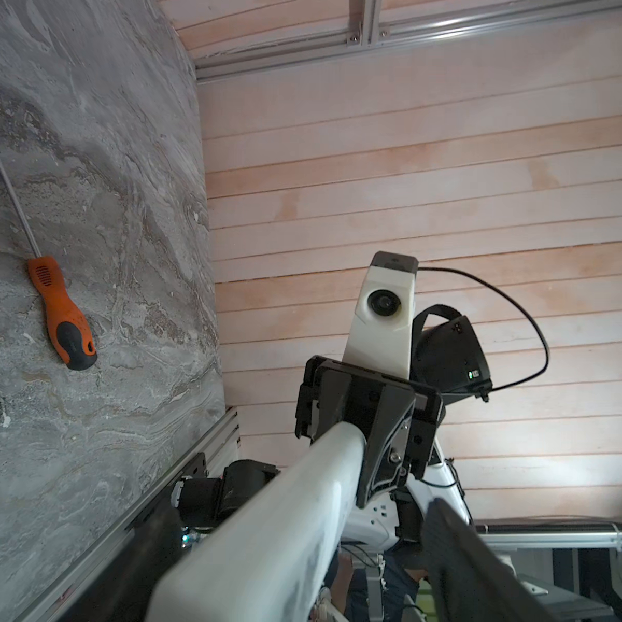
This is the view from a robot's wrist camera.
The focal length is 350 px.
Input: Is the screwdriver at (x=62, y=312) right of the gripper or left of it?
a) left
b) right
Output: a
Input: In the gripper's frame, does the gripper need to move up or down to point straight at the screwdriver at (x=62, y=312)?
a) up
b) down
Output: b
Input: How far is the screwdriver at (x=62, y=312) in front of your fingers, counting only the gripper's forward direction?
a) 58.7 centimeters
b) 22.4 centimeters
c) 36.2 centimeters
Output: b
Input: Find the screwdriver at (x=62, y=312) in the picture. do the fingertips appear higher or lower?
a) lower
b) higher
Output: a
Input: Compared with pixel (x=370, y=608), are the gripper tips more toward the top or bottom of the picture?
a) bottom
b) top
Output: b
